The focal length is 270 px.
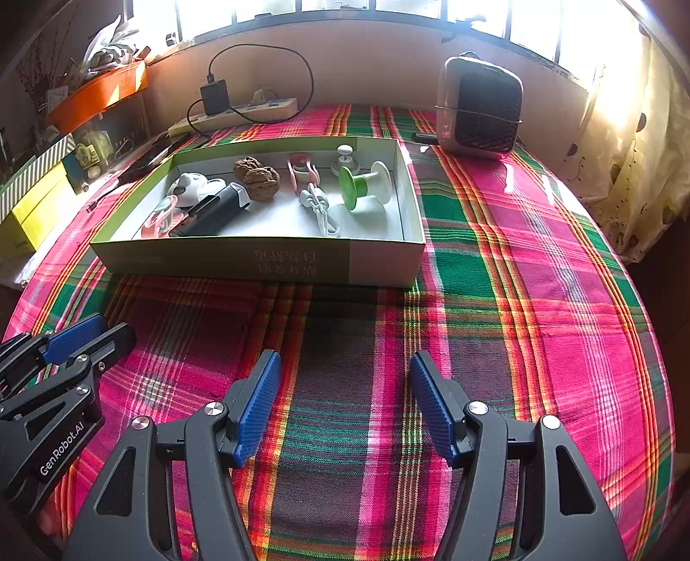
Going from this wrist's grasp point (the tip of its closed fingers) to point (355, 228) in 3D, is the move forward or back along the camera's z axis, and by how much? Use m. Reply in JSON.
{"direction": "forward", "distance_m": 0.054}

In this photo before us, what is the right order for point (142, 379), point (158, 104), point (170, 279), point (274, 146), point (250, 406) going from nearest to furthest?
point (250, 406) < point (142, 379) < point (170, 279) < point (274, 146) < point (158, 104)

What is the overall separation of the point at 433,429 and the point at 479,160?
1.078 feet

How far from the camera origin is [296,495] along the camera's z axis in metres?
0.09

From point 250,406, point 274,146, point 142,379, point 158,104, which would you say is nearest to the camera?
point 250,406

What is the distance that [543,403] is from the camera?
10.4 centimetres

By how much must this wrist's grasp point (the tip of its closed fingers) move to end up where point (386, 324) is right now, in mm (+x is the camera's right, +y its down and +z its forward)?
(22, -18, 8)

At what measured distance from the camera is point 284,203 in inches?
8.01

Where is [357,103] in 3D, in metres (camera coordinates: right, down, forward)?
(0.029, -0.376, 0.442)

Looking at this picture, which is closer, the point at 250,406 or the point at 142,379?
the point at 250,406

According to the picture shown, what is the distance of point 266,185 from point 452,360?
17.7 cm

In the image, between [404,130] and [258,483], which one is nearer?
[258,483]

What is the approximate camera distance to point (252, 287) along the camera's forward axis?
0.501 feet

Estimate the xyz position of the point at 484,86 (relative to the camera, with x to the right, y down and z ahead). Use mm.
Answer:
(160, -230, 203)

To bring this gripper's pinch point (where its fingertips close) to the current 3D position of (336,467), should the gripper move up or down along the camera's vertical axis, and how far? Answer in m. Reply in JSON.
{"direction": "down", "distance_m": 0.038}

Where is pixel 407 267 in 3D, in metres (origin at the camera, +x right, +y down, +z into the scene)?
(0.034, -0.012, 0.136)

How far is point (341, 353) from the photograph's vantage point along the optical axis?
5.04 inches

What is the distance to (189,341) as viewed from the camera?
130 mm

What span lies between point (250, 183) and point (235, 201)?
2.0 centimetres

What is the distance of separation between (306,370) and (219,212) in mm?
130

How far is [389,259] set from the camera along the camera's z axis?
13.2 centimetres

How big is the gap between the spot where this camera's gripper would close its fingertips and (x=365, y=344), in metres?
0.01

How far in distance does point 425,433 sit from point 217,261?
14.3 centimetres

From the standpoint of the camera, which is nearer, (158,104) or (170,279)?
(170,279)

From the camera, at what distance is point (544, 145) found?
42.7cm

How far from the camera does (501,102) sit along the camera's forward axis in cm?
21.2

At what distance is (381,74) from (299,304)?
500 mm
